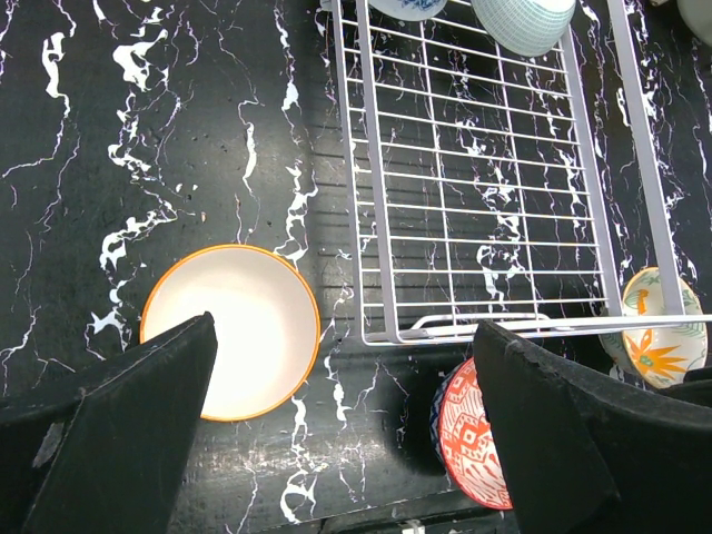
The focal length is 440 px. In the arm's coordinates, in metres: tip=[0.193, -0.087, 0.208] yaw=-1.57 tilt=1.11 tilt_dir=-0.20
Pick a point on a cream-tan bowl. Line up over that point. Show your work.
Cream-tan bowl: pixel (260, 303)
Going straight down, the gripper lands at: (255, 341)
Gap right in the image ≈ 0.002 m
Gap up in the image ≈ 0.027 m
Image right, in the arm's axes = (cos(yaw), sin(yaw)) = (cos(-1.57), sin(-1.57)) = (0.001, -1.000)
Image up, in the arm's axes = (-sin(yaw), cos(yaw)) = (1.000, 0.001)
Move = gap right × image right + gap up × image up = 0.002 × (0.001, -1.000) + 0.027 × (1.000, 0.001) = (0.027, -0.002) m
Goal = tip + move = (0.193, -0.087) + (0.027, -0.002) = (0.220, -0.089) m
Distance to move = √(0.027² + (-0.002)²) = 0.027 m
Lined up before moving (within 0.02 m)? 0.027 ≥ 0.02, so no
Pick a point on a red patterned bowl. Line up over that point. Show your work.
Red patterned bowl: pixel (468, 453)
Going straight down, the gripper lands at: (255, 341)
Gap right in the image ≈ 0.182 m
Gap up in the image ≈ -0.089 m
Image right, in the arm's axes = (cos(yaw), sin(yaw)) = (cos(-1.57), sin(-1.57)) = (0.001, -1.000)
Image up, in the arm's axes = (-sin(yaw), cos(yaw)) = (1.000, 0.001)
Move = gap right × image right + gap up × image up = 0.182 × (0.001, -1.000) + (-0.089) × (1.000, 0.001) = (-0.089, -0.182) m
Goal = tip + move = (0.193, -0.087) + (-0.089, -0.182) = (0.104, -0.269) m
Distance to move = √((-0.089)² + (-0.182)²) = 0.203 m
Lined up before moving (within 0.02 m)? 0.203 ≥ 0.02, so no
